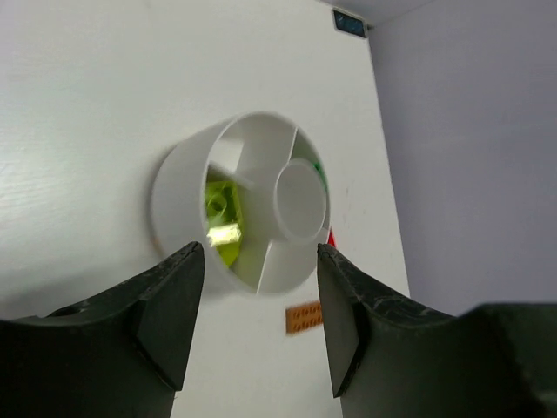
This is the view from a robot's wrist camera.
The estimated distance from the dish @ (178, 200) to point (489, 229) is 0.587 meters.
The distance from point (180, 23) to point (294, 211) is 0.217 meters.
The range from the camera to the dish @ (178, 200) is 0.243 meters.
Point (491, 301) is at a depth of 0.632 meters.
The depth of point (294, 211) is 0.281 meters.
